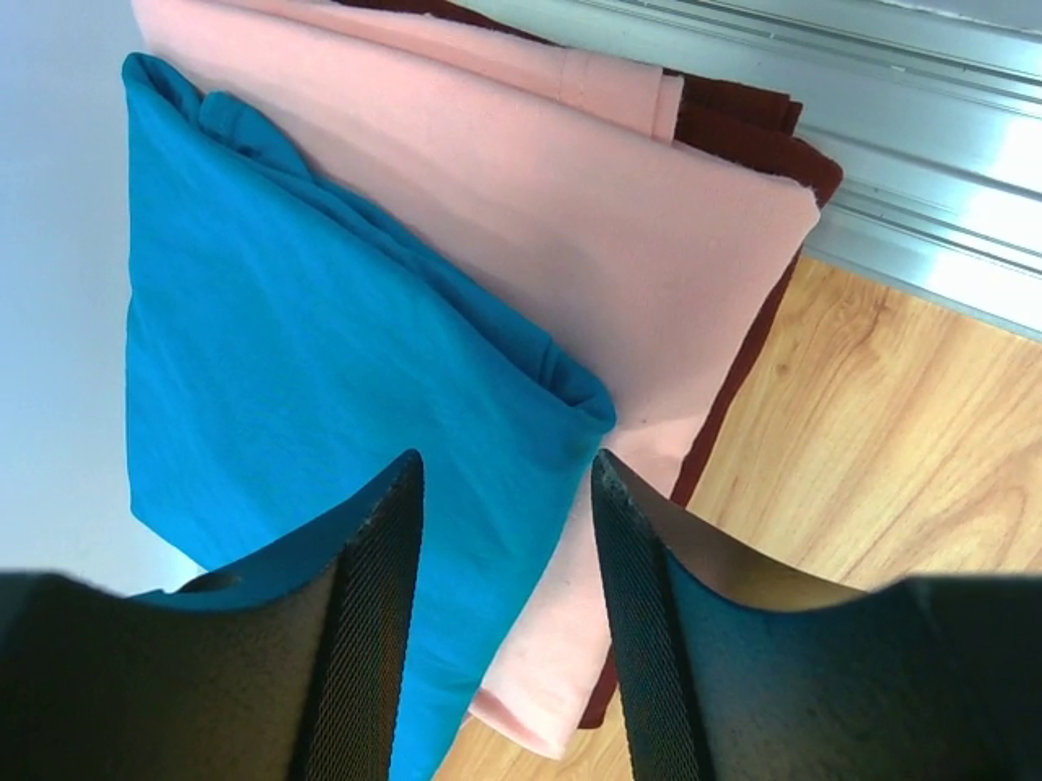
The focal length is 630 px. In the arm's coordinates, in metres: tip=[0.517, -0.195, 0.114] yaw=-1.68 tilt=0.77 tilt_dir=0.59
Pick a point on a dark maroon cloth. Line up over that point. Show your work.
Dark maroon cloth: at (772, 139)
Where the gripper would land: (536, 455)
Offset right in the image ≈ 0.041 m
Offset up in the image ≈ 0.076 m
Image right, in the arm's axes = (cos(yaw), sin(yaw)) = (cos(-1.68), sin(-1.68)) = (-0.109, -0.994)
Image up, in the arm's axes = (-sin(yaw), cos(yaw)) = (0.994, -0.109)
Move = offset right × image right + offset up × image up = 0.041 × (-0.109, -0.994) + 0.076 × (0.994, -0.109) = (0.071, -0.049) m
New position = tip + move = (0.517, -0.195) + (0.071, -0.049) = (0.588, -0.244) m
Length of the move = √(0.071² + (-0.049)²) = 0.086 m
Lined up already (within 0.02 m)? 0.086 ≥ 0.02, so no
